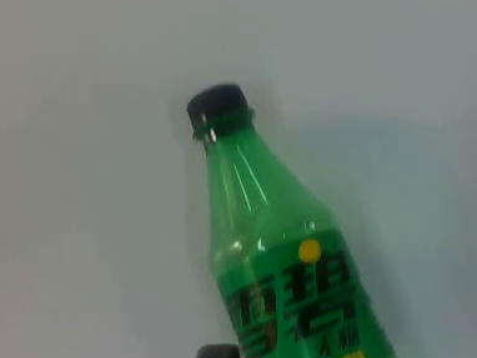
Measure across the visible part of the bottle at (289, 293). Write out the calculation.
Real size ≈ 5.9 cm
Opposite edges: (231, 318), (354, 267)
Size in pixels = sqrt((354 - 231)^2 + (318 - 267)^2) = 133 px
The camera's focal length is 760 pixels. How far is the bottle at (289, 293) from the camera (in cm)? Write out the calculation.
Distance from the camera = focal length * real size / size in pixels = 760 * 5.9 / 133 = 33.7 cm
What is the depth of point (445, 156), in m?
0.398
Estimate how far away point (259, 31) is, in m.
0.413
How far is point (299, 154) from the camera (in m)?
0.395
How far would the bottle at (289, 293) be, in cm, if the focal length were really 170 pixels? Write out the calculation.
Distance from the camera = focal length * real size / size in pixels = 170 * 5.9 / 133 = 7.5 cm
